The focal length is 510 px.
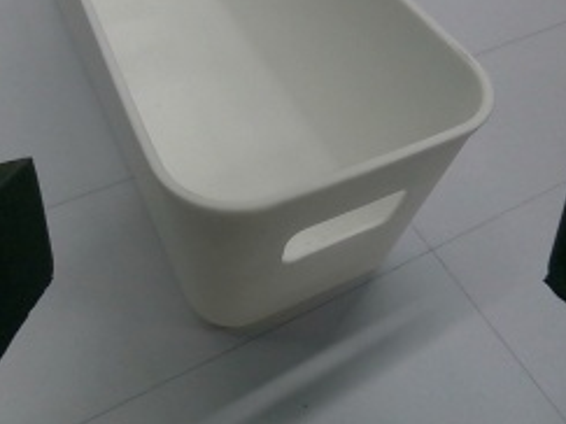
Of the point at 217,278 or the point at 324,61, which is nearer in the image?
the point at 217,278

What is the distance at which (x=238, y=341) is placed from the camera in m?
0.192

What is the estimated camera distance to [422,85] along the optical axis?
0.545 ft

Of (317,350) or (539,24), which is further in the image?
(539,24)

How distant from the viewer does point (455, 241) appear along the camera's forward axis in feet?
0.739

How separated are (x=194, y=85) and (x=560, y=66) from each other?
0.693 ft

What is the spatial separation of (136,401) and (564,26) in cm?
32.5

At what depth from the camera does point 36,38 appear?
0.278 meters

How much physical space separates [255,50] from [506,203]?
0.495 feet

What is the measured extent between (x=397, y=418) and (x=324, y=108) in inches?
5.26

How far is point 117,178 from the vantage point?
23.0cm

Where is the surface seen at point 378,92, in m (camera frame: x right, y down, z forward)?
(0.035, -0.045, 0.190)

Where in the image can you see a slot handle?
[343,227]

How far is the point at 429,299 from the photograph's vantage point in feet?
0.684

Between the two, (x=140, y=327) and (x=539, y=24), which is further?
(x=539, y=24)

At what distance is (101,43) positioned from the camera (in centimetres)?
13.6

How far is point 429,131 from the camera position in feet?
0.554

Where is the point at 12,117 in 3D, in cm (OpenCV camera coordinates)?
(-13.3, -4.7, 24.5)
